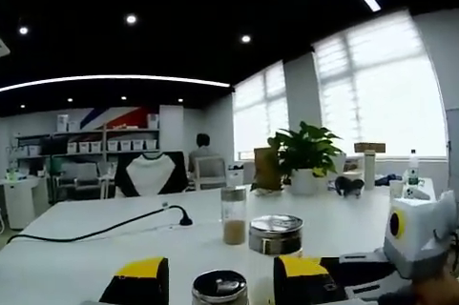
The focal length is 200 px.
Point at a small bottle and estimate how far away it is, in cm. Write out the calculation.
Location: (232, 195)
Opposite edges: (221, 215), (245, 215)
Size in the image = 245 - 221 = 24 px
Physical size ≈ 5.1 cm
Depth = focal length · physical size / size in the image = 200 · 5.1 / 24 = 42.5 cm
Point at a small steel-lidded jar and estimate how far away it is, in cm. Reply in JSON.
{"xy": [219, 303], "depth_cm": 11.9}
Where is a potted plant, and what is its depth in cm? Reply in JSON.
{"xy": [306, 151], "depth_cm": 90.9}
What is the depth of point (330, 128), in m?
2.393
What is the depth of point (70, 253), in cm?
31.0
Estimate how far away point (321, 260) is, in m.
0.200
